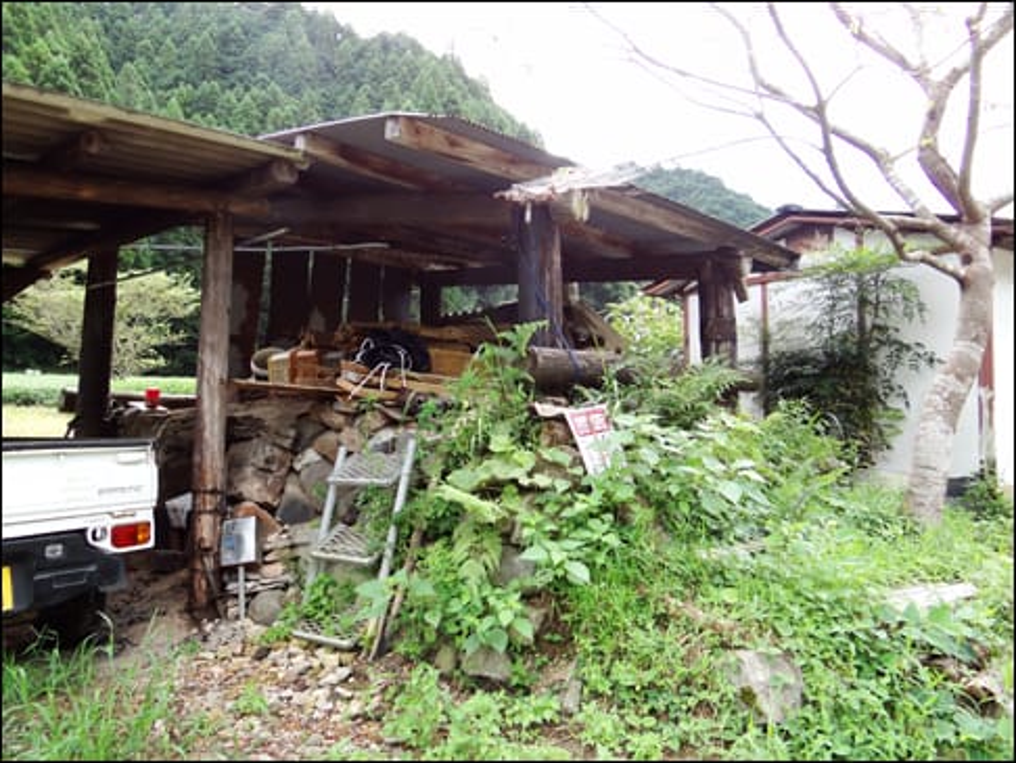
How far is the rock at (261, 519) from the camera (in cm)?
451.4
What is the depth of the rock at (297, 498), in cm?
467.6
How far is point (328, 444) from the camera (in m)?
4.918
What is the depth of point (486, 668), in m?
3.090
